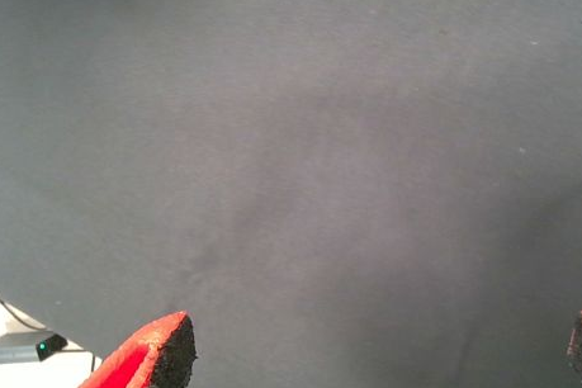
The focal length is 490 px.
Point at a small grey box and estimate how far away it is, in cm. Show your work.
Pixel: (18, 349)
Opposite edges: (20, 333), (23, 363)
Size in the image = √((23 - 20)² + (363 - 333)²) = 30 px
Actual size ≈ 8.9 cm
Distance from the camera = focal length × actual size / size in the image = 490 × 8.9 / 30 = 145.4 cm
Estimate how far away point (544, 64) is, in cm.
16.1
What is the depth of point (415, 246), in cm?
18.4
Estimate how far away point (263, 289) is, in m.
0.202
